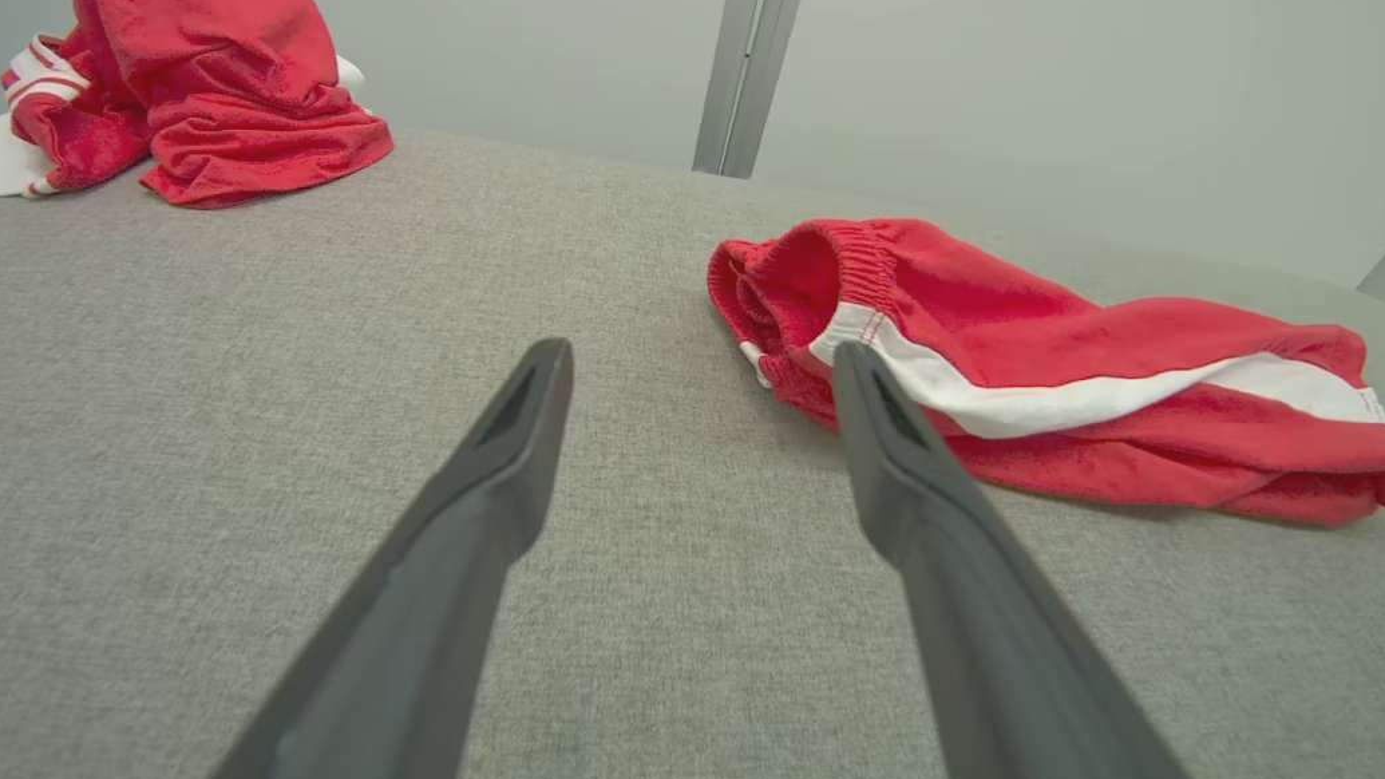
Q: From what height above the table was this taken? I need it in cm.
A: 18.3
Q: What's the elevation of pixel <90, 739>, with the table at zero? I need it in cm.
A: 0.0
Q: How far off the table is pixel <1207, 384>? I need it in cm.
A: 3.8
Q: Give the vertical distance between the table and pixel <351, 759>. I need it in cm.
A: 11.8
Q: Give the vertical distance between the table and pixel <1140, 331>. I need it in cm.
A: 4.3
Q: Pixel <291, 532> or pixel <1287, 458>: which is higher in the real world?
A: pixel <1287, 458>
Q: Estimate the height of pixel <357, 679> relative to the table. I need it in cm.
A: 11.8
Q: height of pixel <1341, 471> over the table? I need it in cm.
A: 2.4
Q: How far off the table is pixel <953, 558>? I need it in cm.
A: 12.5
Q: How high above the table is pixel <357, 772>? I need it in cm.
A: 11.7
